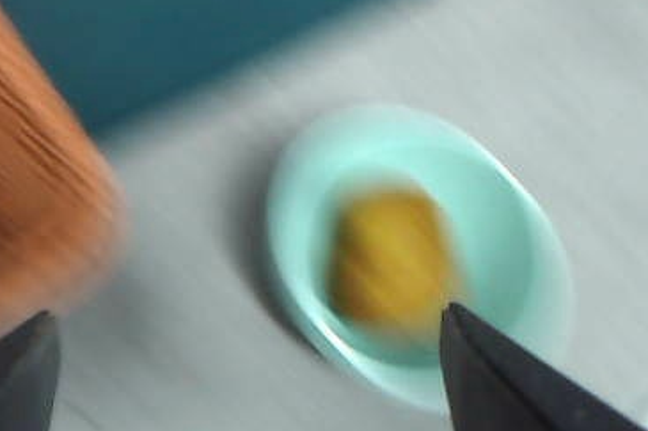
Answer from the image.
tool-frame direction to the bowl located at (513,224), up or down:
down
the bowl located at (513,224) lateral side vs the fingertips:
right
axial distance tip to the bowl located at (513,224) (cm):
21.4
